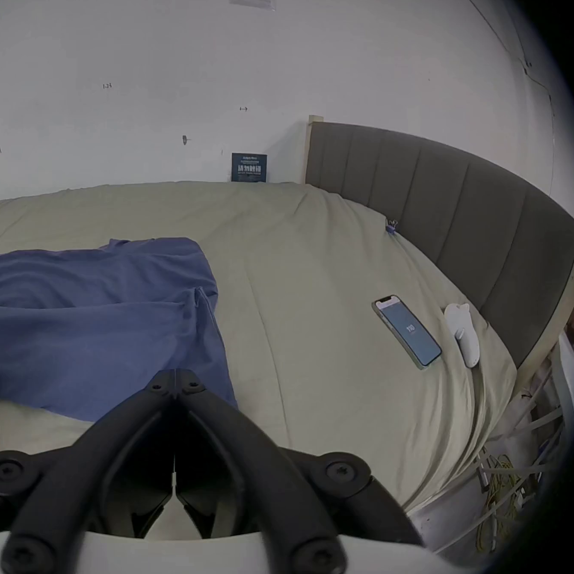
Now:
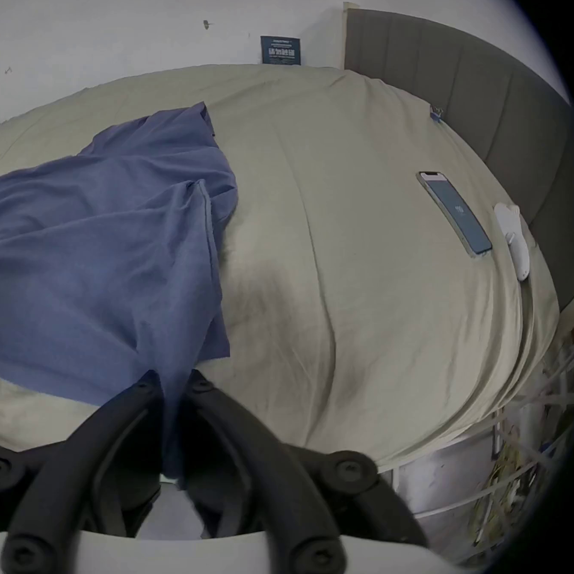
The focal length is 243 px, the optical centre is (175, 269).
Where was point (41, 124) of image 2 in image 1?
[24, 226]
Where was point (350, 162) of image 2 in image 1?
[314, 309]
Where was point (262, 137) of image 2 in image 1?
[238, 287]
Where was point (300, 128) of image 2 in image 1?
[271, 274]
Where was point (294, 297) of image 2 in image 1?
hidden
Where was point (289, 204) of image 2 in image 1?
[263, 363]
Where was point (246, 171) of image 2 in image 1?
[225, 329]
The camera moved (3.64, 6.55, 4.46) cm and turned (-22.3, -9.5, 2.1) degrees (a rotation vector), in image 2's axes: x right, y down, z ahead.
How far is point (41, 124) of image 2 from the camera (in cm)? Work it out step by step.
Match in image 1: (24, 226)
Lens distortion: too large to triangulate
Depth by eye ≈ 55.9 cm
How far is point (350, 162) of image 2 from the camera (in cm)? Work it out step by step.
Match in image 1: (314, 309)
Lens distortion: too large to triangulate
Depth by eye ≈ 23.3 cm
